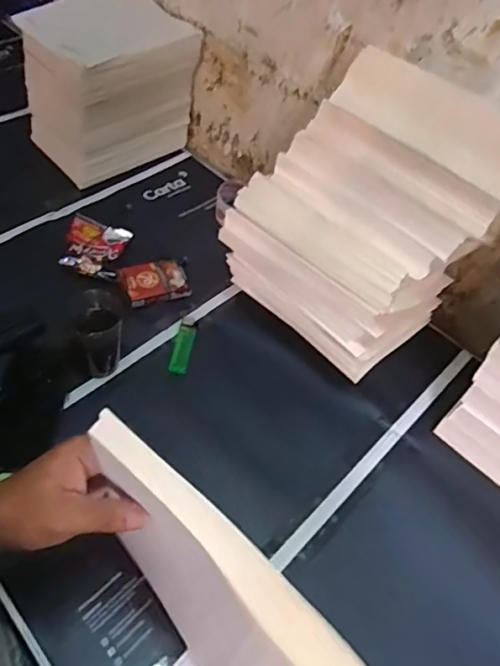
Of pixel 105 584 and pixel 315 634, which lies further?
pixel 105 584

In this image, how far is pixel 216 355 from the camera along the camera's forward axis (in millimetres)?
698

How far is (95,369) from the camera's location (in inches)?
25.55

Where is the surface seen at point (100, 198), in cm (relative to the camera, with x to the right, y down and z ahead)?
(-24.8, -22.4, 84.9)

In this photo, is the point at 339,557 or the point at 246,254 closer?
the point at 339,557

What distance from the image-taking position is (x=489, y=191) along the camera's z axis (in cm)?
49.7

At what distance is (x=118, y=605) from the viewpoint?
1.663 ft

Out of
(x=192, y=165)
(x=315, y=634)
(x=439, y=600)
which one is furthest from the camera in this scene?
(x=192, y=165)

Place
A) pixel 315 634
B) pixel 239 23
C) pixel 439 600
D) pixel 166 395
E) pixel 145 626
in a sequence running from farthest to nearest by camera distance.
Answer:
pixel 239 23
pixel 166 395
pixel 439 600
pixel 145 626
pixel 315 634

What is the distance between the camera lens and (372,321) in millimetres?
557

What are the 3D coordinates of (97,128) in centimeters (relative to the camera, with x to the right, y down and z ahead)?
(-23.8, -32.1, 79.2)

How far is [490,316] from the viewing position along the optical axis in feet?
2.408

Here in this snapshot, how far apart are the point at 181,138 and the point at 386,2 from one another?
441mm

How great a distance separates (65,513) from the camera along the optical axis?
0.382 m

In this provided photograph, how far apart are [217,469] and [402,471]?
0.209 m

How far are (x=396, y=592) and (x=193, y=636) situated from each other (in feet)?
0.661

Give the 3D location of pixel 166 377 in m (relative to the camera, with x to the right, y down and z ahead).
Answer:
(-0.106, 0.054, 0.673)

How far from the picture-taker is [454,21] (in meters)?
0.554

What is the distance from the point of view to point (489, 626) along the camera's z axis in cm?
54.6

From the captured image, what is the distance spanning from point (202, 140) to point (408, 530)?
696mm

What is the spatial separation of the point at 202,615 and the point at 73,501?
0.668 feet

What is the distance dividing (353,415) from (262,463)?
0.415ft

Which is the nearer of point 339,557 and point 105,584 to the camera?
point 105,584
